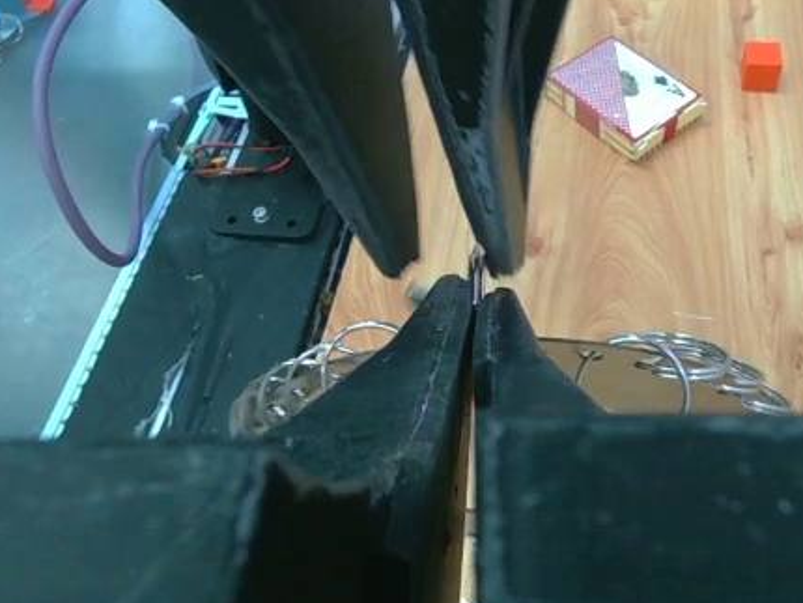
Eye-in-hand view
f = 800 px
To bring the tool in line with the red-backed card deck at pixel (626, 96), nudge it right.
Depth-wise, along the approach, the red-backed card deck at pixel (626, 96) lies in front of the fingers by 326 millimetres.
